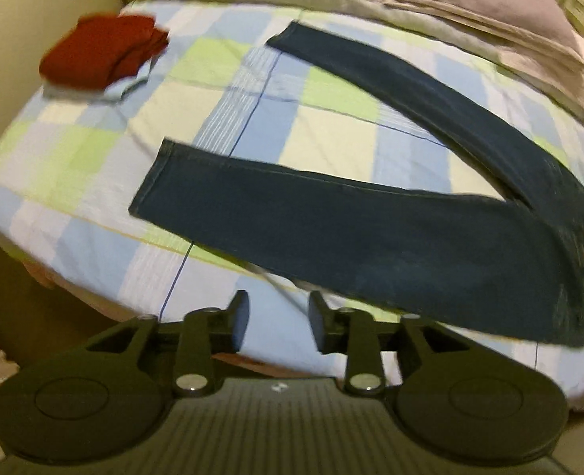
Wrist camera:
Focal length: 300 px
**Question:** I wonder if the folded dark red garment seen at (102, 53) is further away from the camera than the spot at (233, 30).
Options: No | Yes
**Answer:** No

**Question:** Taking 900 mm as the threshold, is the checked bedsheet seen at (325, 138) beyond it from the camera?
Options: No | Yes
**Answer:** No

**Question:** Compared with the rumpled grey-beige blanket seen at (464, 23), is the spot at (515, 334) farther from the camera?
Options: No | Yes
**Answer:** No

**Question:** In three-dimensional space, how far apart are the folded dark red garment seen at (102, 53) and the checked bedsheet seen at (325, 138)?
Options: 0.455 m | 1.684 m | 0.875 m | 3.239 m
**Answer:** 0.455 m

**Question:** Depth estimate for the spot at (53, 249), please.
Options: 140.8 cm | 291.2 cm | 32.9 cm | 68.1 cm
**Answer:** 32.9 cm

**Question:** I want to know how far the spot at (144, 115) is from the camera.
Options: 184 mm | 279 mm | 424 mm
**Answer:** 424 mm

